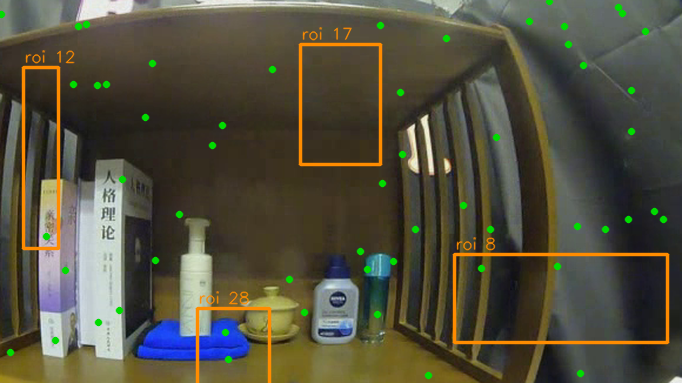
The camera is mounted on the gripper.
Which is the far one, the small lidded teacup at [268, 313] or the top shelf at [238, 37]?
The small lidded teacup
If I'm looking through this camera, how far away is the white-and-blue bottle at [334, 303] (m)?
0.506 metres
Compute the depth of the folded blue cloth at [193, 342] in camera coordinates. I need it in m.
0.388 metres
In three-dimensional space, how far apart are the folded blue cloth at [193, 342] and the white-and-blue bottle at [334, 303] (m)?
0.200 metres
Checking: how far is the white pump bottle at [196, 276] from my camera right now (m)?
0.454 metres
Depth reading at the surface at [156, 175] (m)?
0.568 metres
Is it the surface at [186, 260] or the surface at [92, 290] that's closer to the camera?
The surface at [92, 290]
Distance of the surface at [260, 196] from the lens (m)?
0.605 metres
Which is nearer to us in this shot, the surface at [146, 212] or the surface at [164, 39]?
The surface at [164, 39]
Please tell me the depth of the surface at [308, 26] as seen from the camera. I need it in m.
0.324 metres
